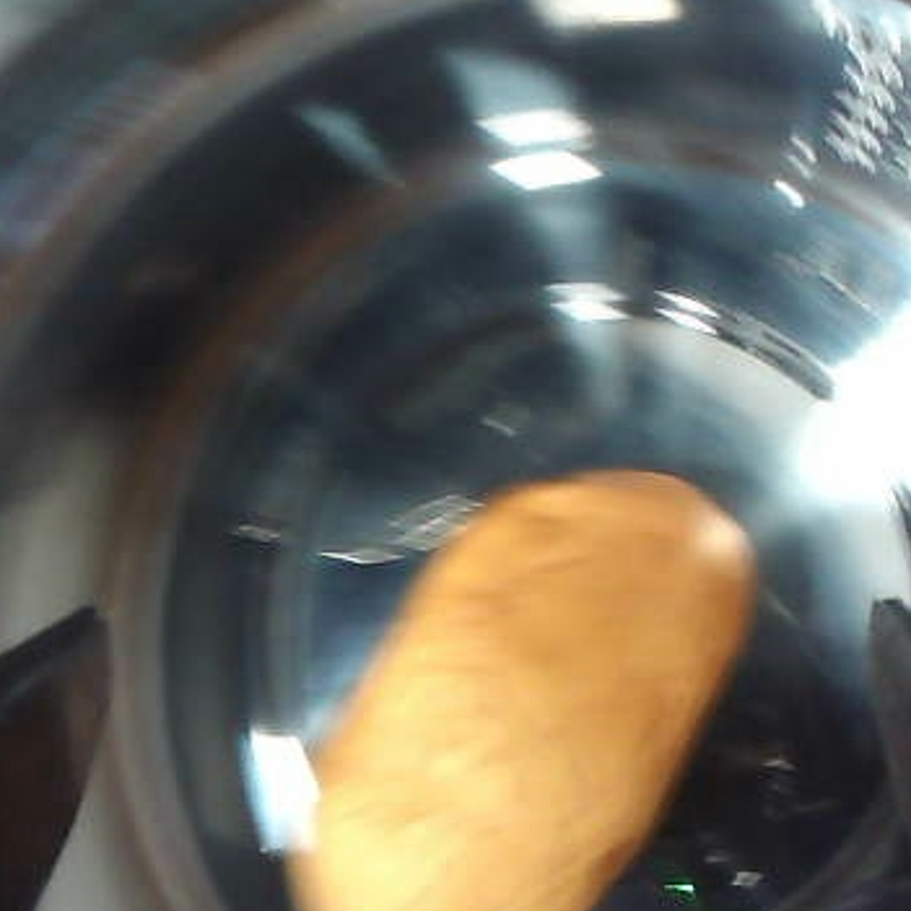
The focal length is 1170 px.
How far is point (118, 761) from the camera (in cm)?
22.8
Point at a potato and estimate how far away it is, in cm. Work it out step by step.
Position in the image: (504, 753)
Endpoints: (380, 647), (660, 811)
Apparent span = √((660 − 380)² + (811 − 647)²) = 324 px
True span ≈ 4.8 cm
Distance from the camera = focal length × true span / apparent span = 1170 × 4.8 / 324 = 17.3 cm
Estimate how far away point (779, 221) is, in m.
0.219
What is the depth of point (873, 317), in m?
0.219
